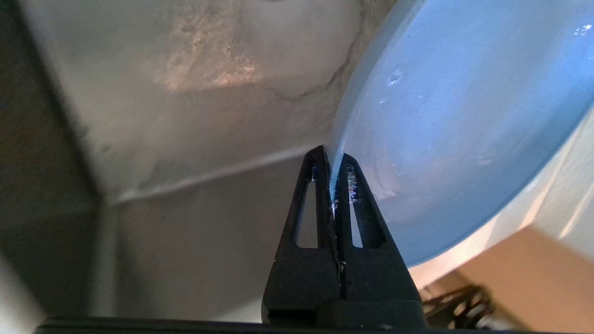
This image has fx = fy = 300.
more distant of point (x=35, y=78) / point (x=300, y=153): Point (x=300, y=153)
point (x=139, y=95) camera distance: 32.6 cm
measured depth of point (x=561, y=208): 45.5 cm
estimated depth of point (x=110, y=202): 35.5 cm
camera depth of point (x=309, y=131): 45.4 cm
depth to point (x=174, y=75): 33.6 cm
